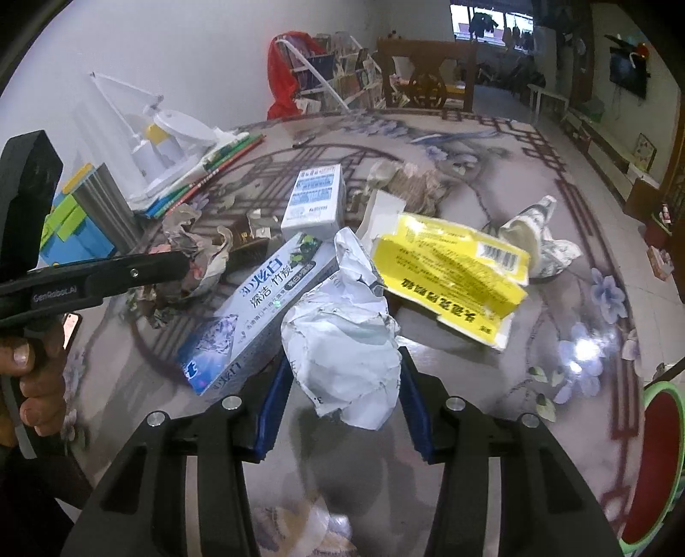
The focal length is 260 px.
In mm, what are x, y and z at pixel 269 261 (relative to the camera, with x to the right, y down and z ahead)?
(-58, -22, 205)

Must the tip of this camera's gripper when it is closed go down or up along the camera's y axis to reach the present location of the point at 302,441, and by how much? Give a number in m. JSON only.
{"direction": "down", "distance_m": 0.065}

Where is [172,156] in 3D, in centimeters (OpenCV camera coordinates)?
(-38.0, -29.5, 44.3)

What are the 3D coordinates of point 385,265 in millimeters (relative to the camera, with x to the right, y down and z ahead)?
(31, -17, 185)

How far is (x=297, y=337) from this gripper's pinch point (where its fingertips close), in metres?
0.036

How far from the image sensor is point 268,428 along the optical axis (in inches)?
2.91

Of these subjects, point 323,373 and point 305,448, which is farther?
point 305,448

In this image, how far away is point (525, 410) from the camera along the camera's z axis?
13.4 centimetres

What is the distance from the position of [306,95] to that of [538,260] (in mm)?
1096

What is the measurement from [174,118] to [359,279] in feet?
1.837

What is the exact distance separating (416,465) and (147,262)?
201mm

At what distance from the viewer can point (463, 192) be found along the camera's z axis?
0.912ft

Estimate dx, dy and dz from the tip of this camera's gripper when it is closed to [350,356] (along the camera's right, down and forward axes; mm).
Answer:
(2, -12, -34)

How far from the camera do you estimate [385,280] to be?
185 mm

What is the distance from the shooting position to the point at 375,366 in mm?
92

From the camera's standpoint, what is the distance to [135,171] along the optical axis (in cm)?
37.7

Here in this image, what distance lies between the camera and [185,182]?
397 mm

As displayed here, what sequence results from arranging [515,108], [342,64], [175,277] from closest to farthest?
1. [175,277]
2. [342,64]
3. [515,108]

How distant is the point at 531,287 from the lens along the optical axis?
188mm

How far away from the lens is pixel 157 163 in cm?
39.0

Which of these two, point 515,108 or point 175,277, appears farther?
point 515,108

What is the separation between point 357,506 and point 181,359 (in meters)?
0.158

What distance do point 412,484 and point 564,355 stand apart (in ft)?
0.487

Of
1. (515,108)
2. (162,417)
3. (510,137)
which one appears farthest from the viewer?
(515,108)

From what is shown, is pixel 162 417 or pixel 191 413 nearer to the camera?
pixel 162 417

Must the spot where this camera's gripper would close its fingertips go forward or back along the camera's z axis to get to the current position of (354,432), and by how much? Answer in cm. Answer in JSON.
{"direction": "forward", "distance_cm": 2.3}

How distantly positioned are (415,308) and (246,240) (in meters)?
0.185
